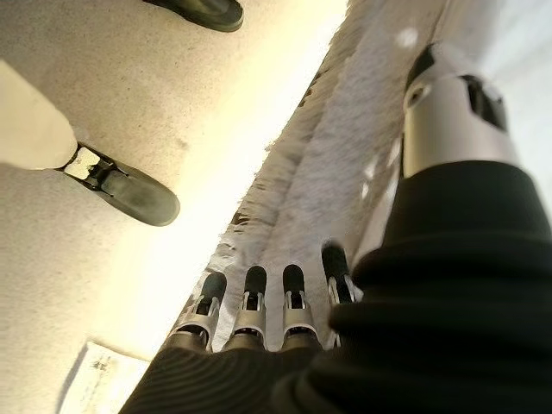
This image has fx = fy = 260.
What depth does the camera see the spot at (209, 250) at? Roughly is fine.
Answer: Estimated at 14 inches.
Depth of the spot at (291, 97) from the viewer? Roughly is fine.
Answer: Approximately 16 inches.
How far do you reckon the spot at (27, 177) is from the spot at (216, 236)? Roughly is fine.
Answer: approx 10 inches
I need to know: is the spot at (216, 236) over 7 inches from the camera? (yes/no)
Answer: Yes
